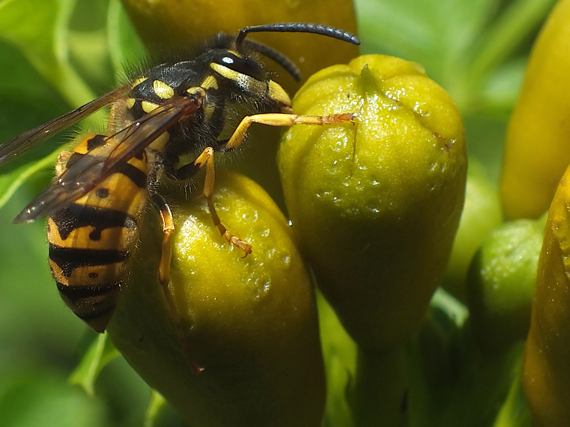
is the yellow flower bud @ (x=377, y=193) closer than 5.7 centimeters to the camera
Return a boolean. True
